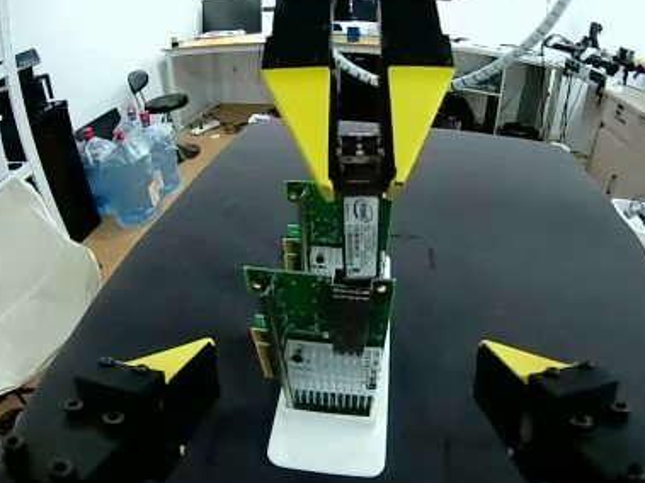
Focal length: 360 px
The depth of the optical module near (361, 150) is 4 inches.
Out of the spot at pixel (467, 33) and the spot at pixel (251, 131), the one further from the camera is the spot at pixel (467, 33).
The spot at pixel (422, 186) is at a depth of 20 inches.
